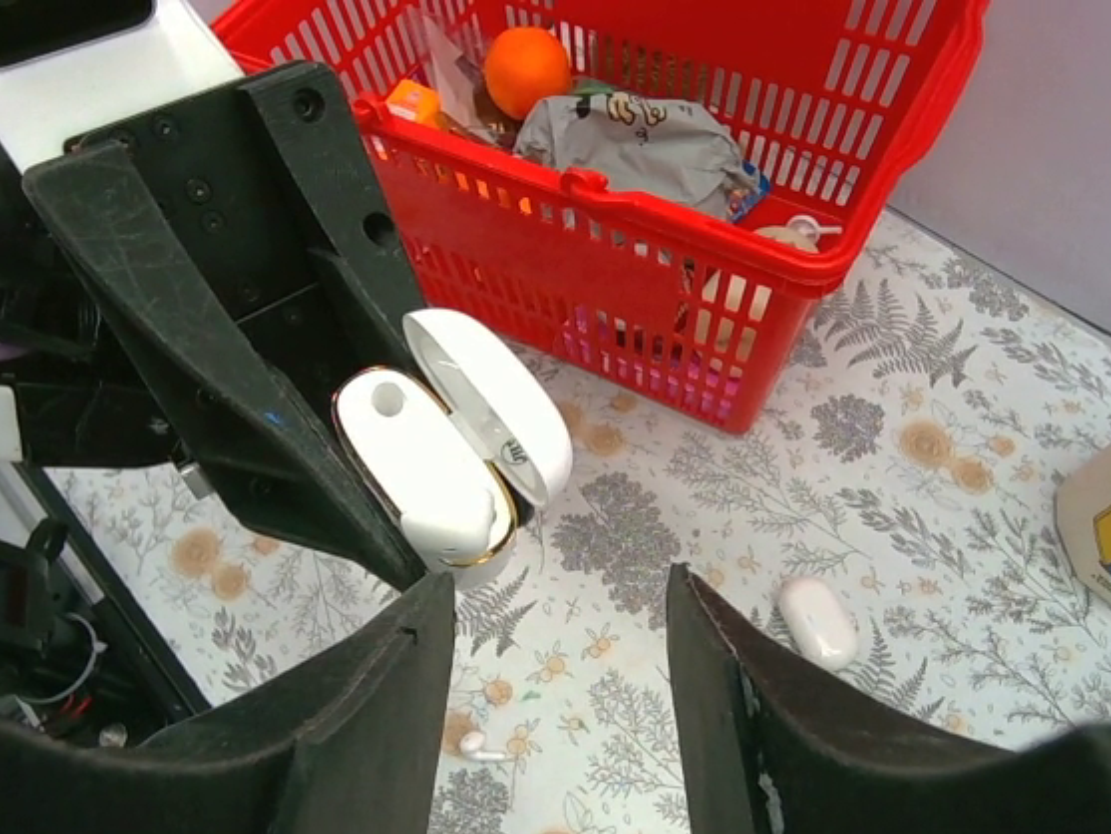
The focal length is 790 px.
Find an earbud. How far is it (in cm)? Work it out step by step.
Pixel: (453, 533)
Edges: (401, 521), (491, 527)
Size in the image = sqrt((491 - 401)**2 + (527 - 521)**2) = 90 px
Physical size ~ 1.9 cm
Distance = focal length * physical size / size in the image = 790 * 1.9 / 90 = 16.7 cm
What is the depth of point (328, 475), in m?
0.176
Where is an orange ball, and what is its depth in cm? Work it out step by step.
Pixel: (529, 64)
Edges: (487, 90), (562, 46)
Size in the image = sqrt((562 - 487)**2 + (90 - 46)**2) = 87 px
Physical size ~ 7.5 cm
Distance = focal length * physical size / size in the image = 790 * 7.5 / 87 = 68.1 cm
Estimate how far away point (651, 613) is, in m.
0.566
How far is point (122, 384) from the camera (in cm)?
28.4
